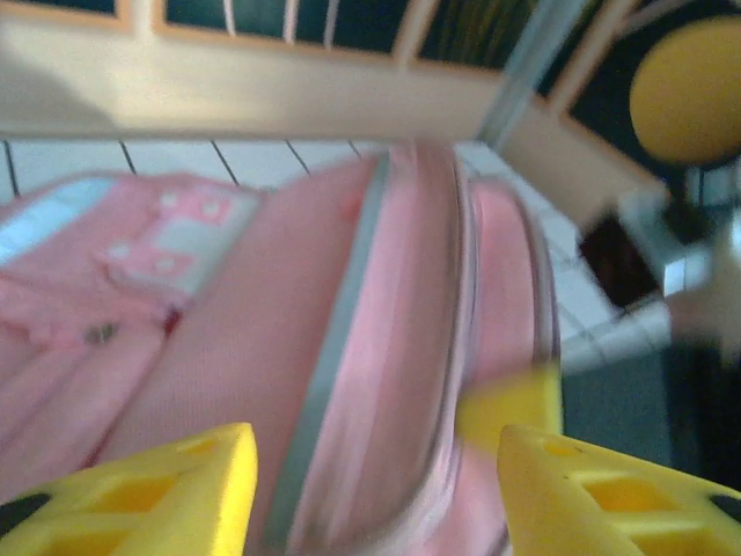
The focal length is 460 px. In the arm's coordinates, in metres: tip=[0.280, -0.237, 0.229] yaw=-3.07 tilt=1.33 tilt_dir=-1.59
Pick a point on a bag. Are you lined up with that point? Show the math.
Bag: at (202, 289)
Spot straight below the gripper: (307, 540)
Offset right in the picture ≈ -0.065 m
Offset up in the picture ≈ 0.158 m
Picture right, in the arm's axes = (cos(yaw), sin(yaw)) = (cos(-3.07), sin(-3.07)) = (-0.997, -0.072)
Picture up, in the arm's axes = (-sin(yaw), cos(yaw)) = (0.072, -0.997)
Move = offset right × picture right + offset up × picture up = -0.065 × (-0.997, -0.072) + 0.158 × (0.072, -0.997) = (0.076, -0.153) m
New position = tip + move = (0.280, -0.237) + (0.076, -0.153) = (0.356, -0.390) m
Length of the move = √(0.076² + (-0.153)²) = 0.171 m
Lined up (within 0.02 m)? 0.171 ≥ 0.02, so no
